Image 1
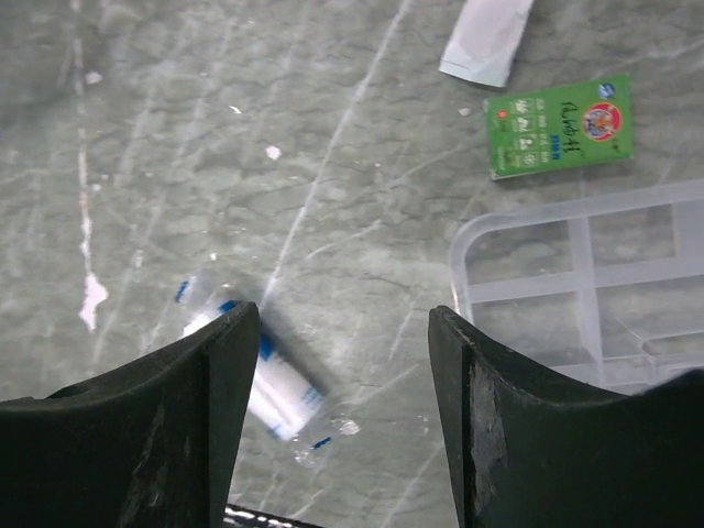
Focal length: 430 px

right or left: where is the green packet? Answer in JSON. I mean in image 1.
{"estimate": "right"}
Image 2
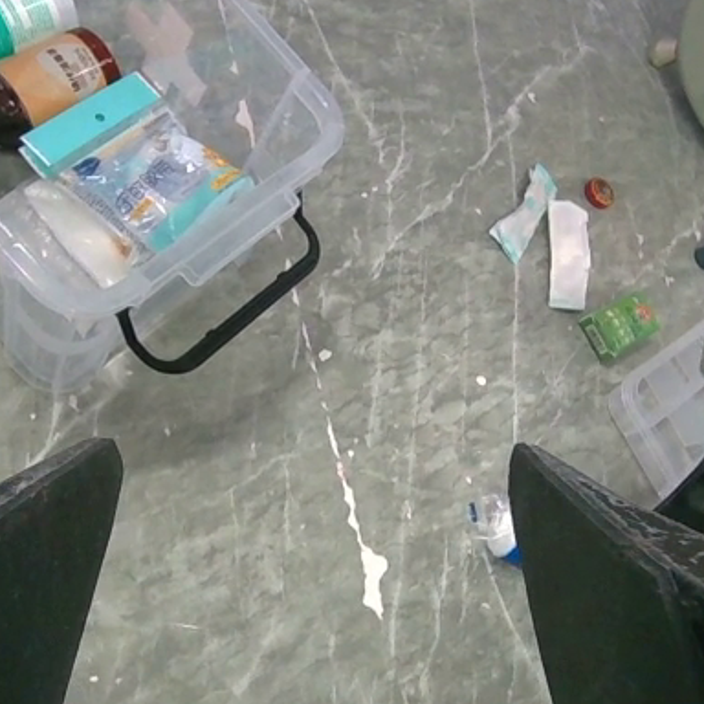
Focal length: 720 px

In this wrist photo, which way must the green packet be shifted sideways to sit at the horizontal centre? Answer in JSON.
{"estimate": "left"}
